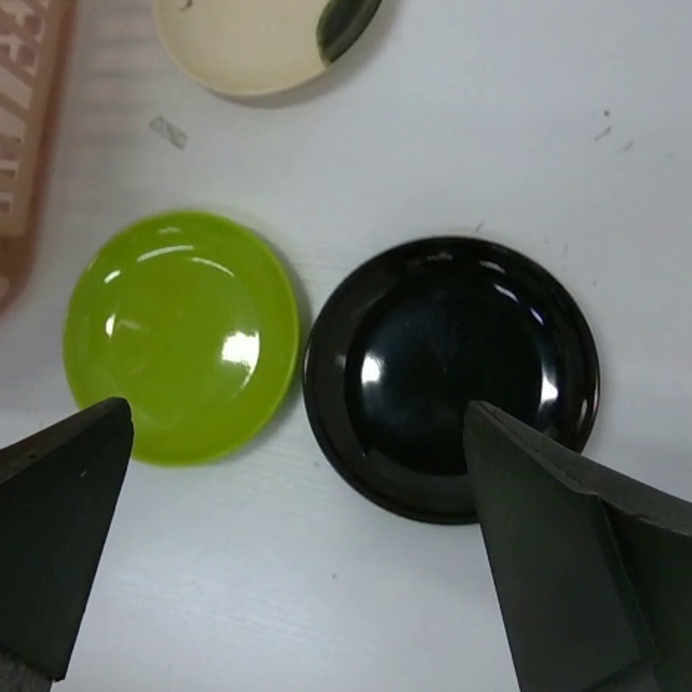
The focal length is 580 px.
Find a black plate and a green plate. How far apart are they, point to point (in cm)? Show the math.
Black plate: at (447, 321), depth ~ 31.3 cm
Green plate: at (181, 327), depth ~ 34.8 cm
Gap in the image plane ~ 15.2 cm
Depth gap = 34.8 - 31.3 = 3.5 cm
Straight-line distance = sqrt(gap in the image plane**2 + depth gap**2) = sqrt(15.2**2 + 3.5**2) = 15.6 cm
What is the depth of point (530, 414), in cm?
29.7
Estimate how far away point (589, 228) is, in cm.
30.6
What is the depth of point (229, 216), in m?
0.35
